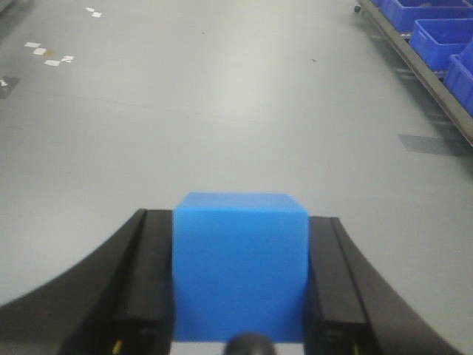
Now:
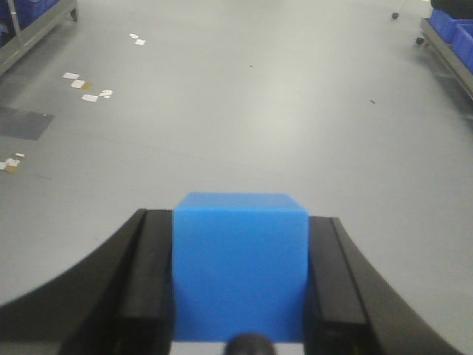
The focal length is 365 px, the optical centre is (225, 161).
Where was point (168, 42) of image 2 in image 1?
[123, 14]
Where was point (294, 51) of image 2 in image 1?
[243, 19]
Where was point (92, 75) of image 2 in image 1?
[52, 44]
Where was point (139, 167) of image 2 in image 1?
[104, 119]
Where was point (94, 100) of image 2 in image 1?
[57, 64]
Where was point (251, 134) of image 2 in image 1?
[206, 90]
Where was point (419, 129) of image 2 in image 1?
[354, 81]
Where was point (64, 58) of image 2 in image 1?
[24, 29]
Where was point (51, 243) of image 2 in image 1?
[29, 181]
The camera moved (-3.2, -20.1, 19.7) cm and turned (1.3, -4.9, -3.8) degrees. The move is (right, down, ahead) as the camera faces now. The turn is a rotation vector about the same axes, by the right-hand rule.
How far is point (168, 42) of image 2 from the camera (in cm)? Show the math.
Match in image 1: (123, 14)
Lens distortion: small
With the camera's turn undone = (123, 14) rotated by (-1.3, 4.9, 3.8) degrees = (166, 21)
Parallax in y = 21 - 42 = -21 px
Pixels from centre = 21 - 161 = -140 px
Depth = (focal length · move down - pixels from centre · move ahead) / parallax = (365 · (-20.1) - (-140) · 19.7) / (-21) = (-7336.5 - (-2758)) / (-21) = -4578.5 / (-21) = 218.0 cm
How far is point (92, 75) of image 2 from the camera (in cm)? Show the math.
Match in image 1: (52, 44)
Lens distortion: small
With the camera's turn undone = (52, 44) rotated by (-1.3, 4.9, 3.8) degrees = (97, 47)
Parallax in y = 47 - 75 = -28 px
Pixels from centre = 47 - 161 = -114 px
Depth = (focal length · move down - pixels from centre · move ahead) / parallax = (365 · (-20.1) - (-114) · 19.7) / (-28) = (-7336.5 - (-2245.8)) / (-28) = -5090.7 / (-28) = 181.8 cm
